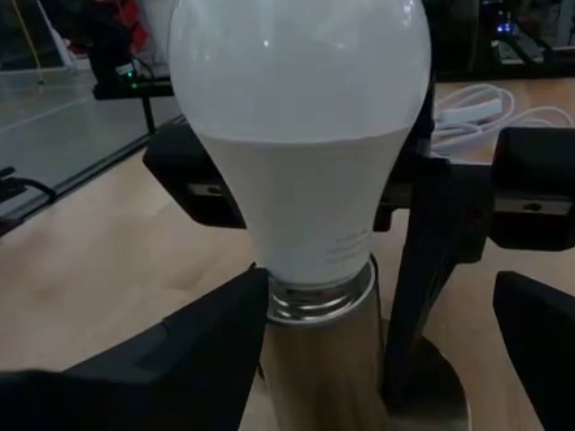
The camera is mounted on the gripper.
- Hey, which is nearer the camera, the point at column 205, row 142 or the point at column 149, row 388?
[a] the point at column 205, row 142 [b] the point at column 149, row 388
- [b] the point at column 149, row 388
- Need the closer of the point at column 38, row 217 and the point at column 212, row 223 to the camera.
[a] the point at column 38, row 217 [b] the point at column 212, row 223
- [b] the point at column 212, row 223
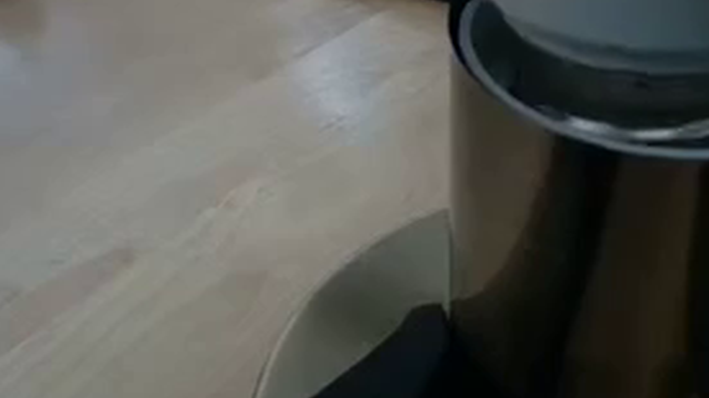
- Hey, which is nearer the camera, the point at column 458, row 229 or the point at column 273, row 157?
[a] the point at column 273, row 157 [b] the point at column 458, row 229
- [b] the point at column 458, row 229
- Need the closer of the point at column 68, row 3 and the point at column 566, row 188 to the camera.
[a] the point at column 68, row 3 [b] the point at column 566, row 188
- [b] the point at column 566, row 188
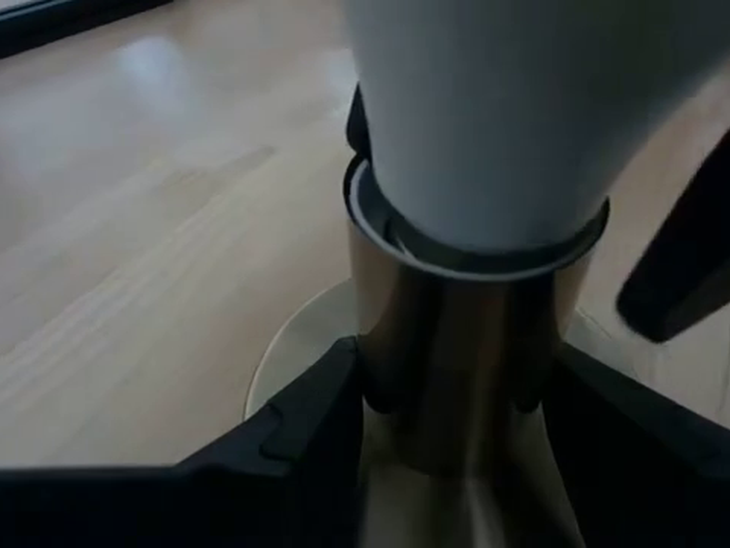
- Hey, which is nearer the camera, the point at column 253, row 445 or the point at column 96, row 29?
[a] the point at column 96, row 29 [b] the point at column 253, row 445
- [b] the point at column 253, row 445
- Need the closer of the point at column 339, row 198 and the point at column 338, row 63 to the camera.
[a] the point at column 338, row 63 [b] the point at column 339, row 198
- [b] the point at column 339, row 198
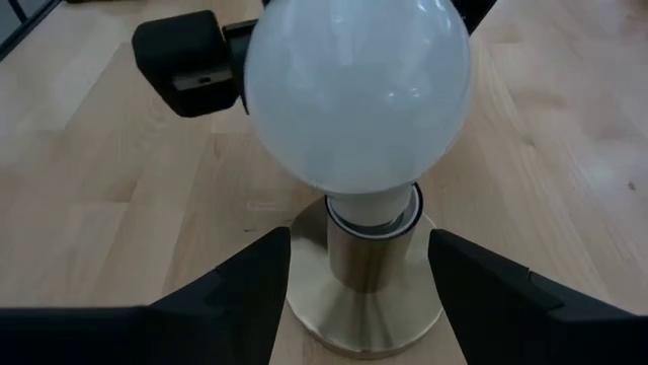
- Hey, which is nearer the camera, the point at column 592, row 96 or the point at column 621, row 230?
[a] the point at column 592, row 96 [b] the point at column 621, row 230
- [b] the point at column 621, row 230
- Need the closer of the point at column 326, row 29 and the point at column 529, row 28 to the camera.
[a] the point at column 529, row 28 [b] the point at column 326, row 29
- [b] the point at column 326, row 29
